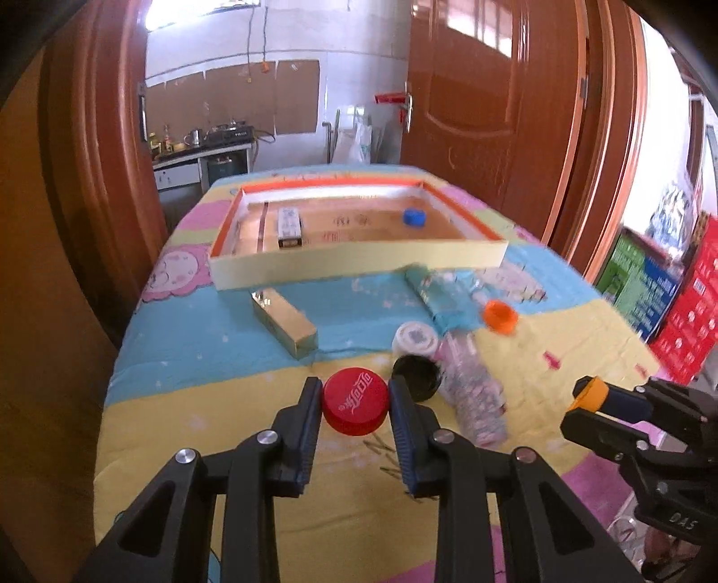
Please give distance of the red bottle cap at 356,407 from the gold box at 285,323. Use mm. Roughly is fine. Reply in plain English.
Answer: 87 mm or so.
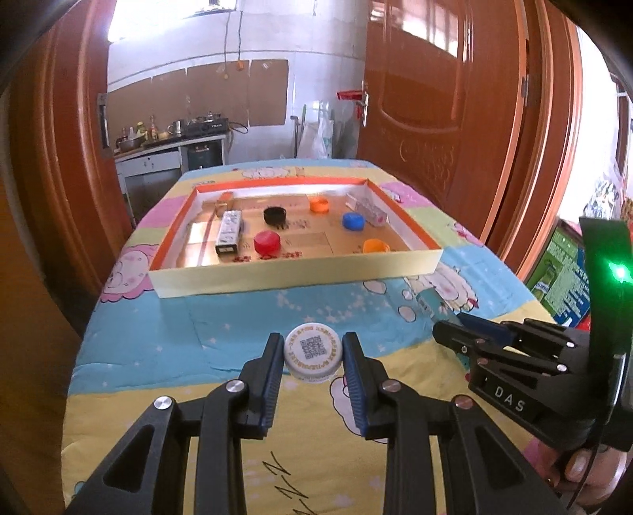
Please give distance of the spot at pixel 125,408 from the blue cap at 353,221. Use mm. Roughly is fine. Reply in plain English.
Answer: 316 mm or so.
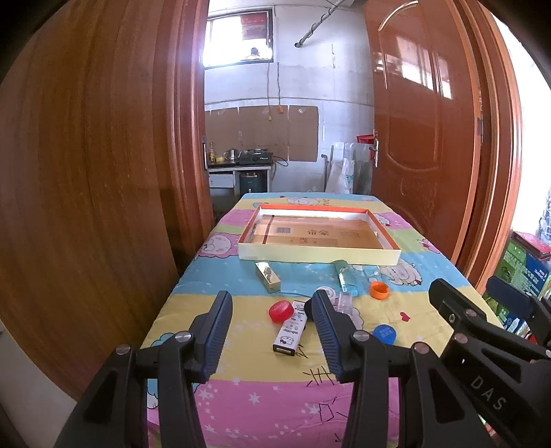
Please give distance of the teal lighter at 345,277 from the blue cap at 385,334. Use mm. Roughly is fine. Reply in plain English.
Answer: 123 mm or so.
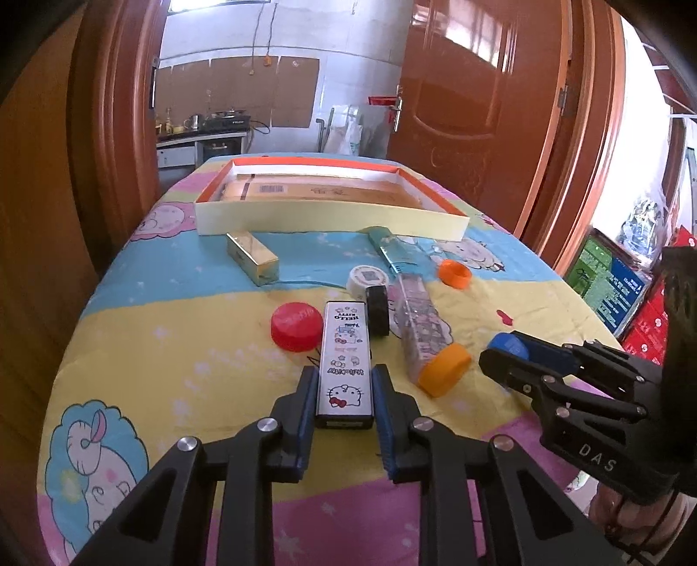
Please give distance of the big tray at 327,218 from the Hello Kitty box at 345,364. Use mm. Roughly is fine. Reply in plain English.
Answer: 168 mm or so.
